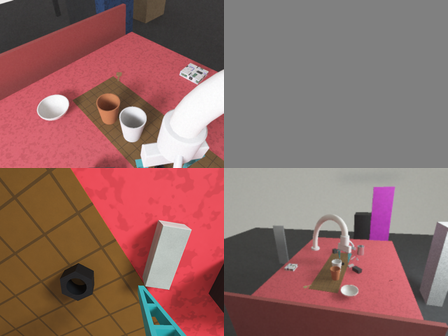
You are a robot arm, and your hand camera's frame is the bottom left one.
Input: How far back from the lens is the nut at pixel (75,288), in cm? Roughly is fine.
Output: 15 cm
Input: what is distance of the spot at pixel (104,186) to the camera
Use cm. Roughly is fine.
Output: 12 cm
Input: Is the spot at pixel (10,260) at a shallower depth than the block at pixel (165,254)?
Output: no
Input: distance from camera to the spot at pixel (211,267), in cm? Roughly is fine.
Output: 14 cm
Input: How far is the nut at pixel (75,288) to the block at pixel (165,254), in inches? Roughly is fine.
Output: 3 in
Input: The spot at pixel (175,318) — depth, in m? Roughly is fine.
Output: 0.17 m
